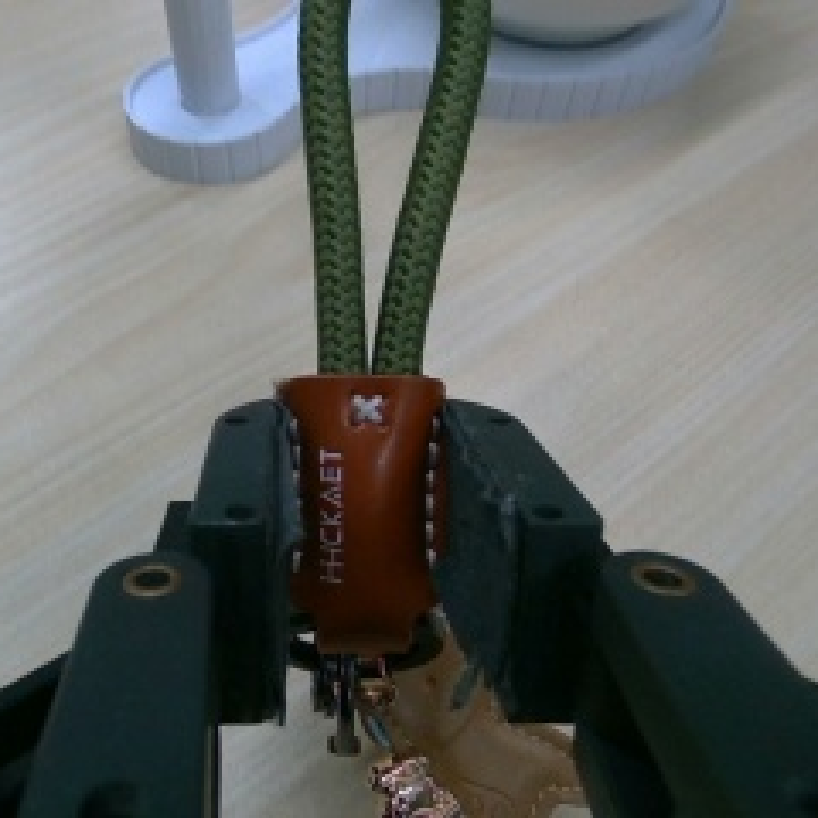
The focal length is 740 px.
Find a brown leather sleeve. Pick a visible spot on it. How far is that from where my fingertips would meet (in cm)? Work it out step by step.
Where the fingertips would meet: pixel (366, 458), depth ≈ 11.4 cm
Brown leather sleeve: pixel (369, 492), depth ≈ 8.6 cm
Forward = object depth - fingertip depth = 8.6 - 11.4 = -2.8 cm
Right of the fingertips ≈ -0.2 cm
Down from the fingertips ≈ 0.2 cm
Straight-line distance = sqrt(forward^2 + right^2 + down^2) = sqrt((-2.8)^2 + (-0.2)^2 + 0.2^2) = 2.8 cm
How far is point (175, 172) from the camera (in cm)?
24.3
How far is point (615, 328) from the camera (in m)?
0.209
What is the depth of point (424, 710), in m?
0.103
